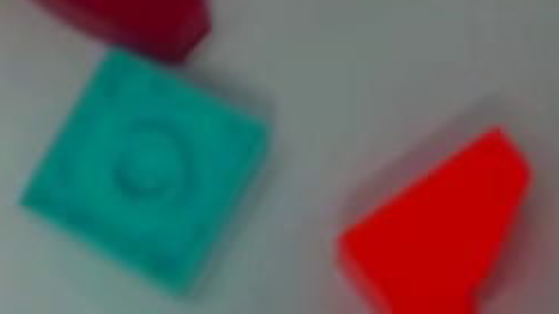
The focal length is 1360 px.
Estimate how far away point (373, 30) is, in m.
0.24
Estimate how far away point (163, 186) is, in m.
0.23
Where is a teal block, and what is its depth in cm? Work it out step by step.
Position in the image: (152, 161)
Opposite edges: (67, 121), (230, 214)
Apparent size = sqrt((230 - 67)^2 + (214 - 121)^2) = 188 px
Actual size ≈ 3.2 cm
Depth = focal length * actual size / apparent size = 1360 * 3.2 / 188 = 23.1 cm
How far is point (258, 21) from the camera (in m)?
0.24
